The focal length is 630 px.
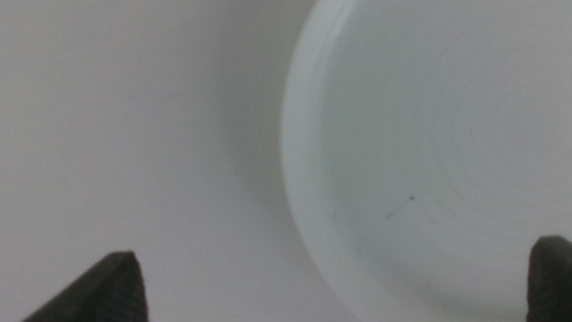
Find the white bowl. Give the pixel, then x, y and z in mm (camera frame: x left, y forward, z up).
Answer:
(529, 133), at (-85, 213, 9)

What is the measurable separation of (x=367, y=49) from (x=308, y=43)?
20 millimetres

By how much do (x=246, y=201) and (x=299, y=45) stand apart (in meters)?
0.062

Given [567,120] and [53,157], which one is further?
[53,157]

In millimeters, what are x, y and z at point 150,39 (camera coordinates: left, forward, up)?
(48, 226, 43)

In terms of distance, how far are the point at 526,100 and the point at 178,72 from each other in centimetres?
12.3

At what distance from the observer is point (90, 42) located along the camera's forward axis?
22.7 cm

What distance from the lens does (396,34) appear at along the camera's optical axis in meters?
0.211

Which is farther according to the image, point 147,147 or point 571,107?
point 147,147

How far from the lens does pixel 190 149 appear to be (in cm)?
23.3

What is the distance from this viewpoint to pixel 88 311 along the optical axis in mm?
96

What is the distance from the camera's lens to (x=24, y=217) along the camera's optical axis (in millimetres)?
240

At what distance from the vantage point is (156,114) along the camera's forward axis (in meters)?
0.231

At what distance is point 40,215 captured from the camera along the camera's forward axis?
240 millimetres

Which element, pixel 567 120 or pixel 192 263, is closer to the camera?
pixel 567 120

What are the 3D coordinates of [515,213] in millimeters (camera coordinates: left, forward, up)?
(-81, 219, -19)

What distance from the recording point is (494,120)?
21.4cm
